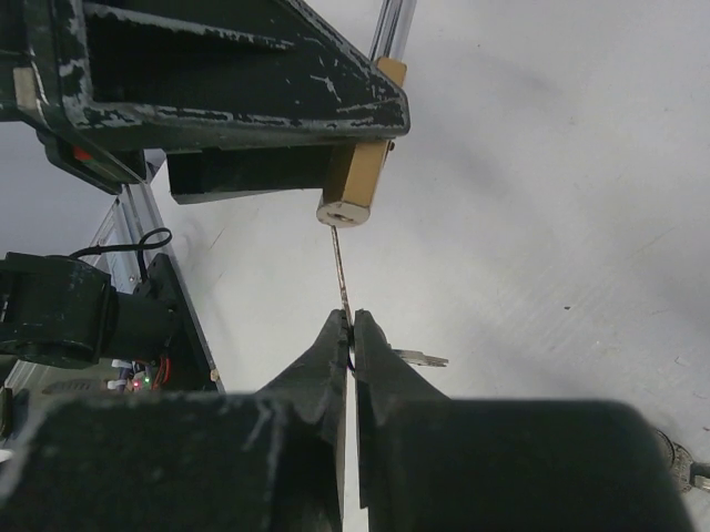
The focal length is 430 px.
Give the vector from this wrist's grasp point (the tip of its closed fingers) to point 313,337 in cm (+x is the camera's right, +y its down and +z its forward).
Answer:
(-2.9, 3.1, 15.9)

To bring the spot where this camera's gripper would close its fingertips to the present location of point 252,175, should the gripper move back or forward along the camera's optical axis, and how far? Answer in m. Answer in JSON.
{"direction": "forward", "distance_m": 0.022}

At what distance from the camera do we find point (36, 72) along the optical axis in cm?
8.5

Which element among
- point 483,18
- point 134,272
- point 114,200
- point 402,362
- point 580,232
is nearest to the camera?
point 402,362

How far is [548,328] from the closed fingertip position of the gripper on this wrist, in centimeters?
11.3

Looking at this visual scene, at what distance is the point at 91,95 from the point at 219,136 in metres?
0.03

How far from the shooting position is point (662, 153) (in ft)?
0.65

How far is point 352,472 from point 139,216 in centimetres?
57.5

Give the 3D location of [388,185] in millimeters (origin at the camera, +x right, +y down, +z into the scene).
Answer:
(22, -58, 300)

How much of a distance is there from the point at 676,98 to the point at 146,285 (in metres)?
0.47

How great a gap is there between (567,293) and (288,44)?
0.555ft

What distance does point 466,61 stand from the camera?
28.5cm

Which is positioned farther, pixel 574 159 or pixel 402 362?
pixel 574 159

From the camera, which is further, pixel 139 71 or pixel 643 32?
pixel 643 32

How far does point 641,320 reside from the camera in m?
0.19

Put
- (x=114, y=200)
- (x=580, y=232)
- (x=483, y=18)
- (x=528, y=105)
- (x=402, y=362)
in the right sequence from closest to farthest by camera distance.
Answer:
(x=402, y=362) < (x=580, y=232) < (x=528, y=105) < (x=483, y=18) < (x=114, y=200)

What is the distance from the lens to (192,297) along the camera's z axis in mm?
427

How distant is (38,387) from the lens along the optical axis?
2.203ft

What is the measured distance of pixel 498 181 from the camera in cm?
24.7

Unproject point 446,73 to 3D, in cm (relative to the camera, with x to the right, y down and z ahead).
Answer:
(6.1, -13.3, 29.3)

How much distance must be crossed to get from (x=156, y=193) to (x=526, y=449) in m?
0.59

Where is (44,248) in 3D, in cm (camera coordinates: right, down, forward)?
(-46.1, -3.0, 63.2)

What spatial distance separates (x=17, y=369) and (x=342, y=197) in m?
0.85

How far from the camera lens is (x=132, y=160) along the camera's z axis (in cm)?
12.8

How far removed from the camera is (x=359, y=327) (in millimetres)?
123

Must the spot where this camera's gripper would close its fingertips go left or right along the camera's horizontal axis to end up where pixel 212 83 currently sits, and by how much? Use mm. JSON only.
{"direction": "left", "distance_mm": 35}

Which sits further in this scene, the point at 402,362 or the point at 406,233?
the point at 406,233
